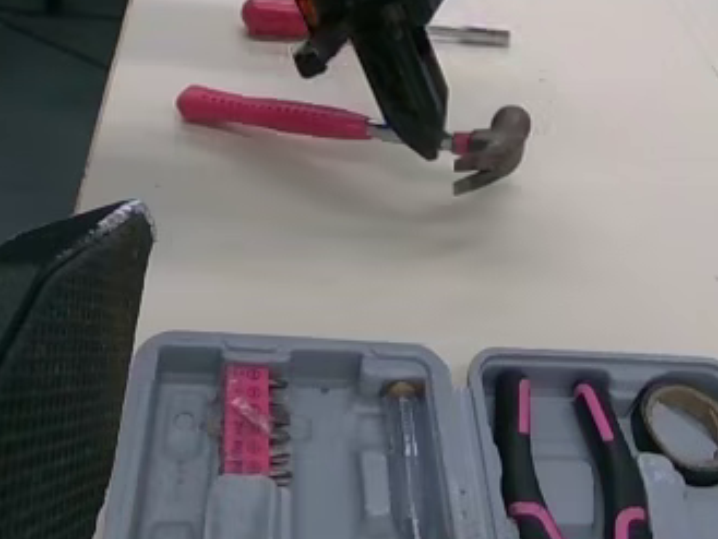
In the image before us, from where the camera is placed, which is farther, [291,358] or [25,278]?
[291,358]

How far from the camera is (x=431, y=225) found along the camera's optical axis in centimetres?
42.7

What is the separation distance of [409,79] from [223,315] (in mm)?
131

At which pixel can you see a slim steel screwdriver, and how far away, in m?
(407, 518), 0.309 m

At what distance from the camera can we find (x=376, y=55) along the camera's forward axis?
0.373 metres

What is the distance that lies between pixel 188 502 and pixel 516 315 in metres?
0.167

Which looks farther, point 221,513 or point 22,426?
point 221,513

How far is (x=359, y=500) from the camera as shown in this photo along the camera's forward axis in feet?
1.030

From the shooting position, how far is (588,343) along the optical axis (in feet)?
1.274

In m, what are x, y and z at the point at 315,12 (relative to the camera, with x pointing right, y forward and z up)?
(-0.020, 0.376, 0.116)

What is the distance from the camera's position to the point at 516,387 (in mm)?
344

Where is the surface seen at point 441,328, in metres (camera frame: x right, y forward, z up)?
(0.037, 0.383, -0.025)

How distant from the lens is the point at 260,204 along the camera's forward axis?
422mm

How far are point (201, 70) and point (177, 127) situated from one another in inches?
2.14

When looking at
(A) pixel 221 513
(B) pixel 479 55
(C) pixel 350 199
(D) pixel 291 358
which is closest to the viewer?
(A) pixel 221 513

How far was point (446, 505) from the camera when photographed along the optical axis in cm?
30.5

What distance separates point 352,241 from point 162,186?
0.098 meters

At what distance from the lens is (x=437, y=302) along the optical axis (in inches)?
15.47
